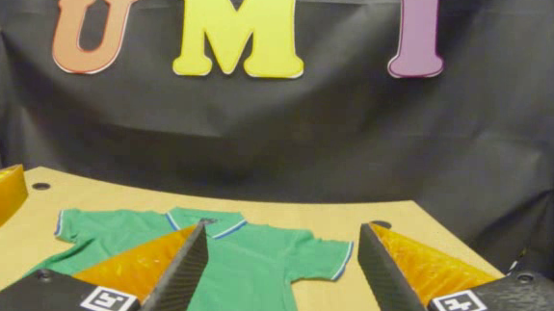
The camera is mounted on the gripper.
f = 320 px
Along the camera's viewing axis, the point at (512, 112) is 617mm out.
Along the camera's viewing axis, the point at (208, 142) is 788mm out.
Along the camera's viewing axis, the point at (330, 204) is 796mm out.
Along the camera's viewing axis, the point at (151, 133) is 786mm out.
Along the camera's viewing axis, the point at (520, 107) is 604mm out.
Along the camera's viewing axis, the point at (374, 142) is 754mm out.
